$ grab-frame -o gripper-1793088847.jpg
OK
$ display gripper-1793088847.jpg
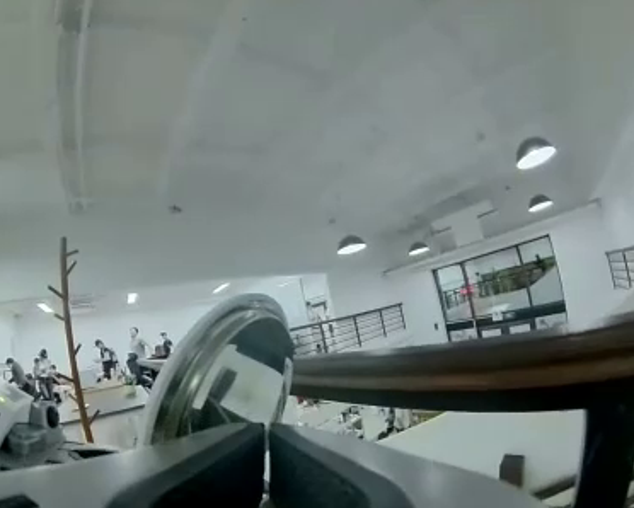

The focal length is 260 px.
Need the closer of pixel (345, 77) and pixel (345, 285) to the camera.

pixel (345, 77)

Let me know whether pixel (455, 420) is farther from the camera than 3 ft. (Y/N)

Y

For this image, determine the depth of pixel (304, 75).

approximately 8.7 ft

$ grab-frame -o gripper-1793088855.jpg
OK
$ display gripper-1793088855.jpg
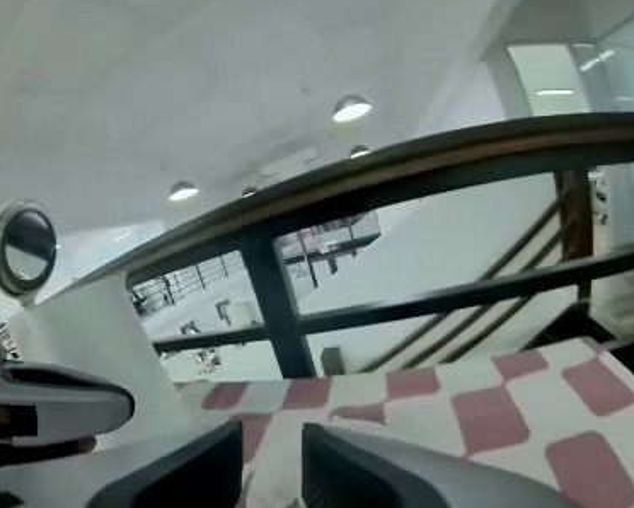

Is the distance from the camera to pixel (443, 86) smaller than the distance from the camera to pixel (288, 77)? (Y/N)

Y

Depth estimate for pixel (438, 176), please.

approximately 1.1 ft

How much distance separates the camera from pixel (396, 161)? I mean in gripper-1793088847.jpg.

approximately 13.9 ft

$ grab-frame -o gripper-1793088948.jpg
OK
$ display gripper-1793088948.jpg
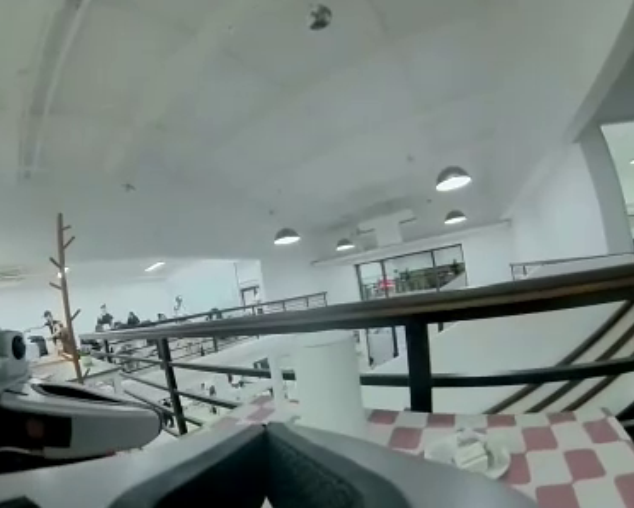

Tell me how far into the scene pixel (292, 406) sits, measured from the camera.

approximately 1.7 ft

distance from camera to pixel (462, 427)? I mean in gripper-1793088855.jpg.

approximately 0.7 ft

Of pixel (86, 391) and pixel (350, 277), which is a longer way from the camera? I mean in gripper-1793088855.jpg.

pixel (350, 277)

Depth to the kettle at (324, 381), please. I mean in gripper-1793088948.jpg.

approximately 1.5 ft

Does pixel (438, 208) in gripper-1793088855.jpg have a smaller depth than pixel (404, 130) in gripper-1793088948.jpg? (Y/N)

Y

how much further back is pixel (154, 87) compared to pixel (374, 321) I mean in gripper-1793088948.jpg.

approximately 5.4 ft

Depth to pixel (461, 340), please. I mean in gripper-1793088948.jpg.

approximately 6.2 ft

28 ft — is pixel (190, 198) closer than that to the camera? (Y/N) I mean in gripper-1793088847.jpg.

Y

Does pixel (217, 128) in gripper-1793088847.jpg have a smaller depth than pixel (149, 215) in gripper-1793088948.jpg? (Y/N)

Y

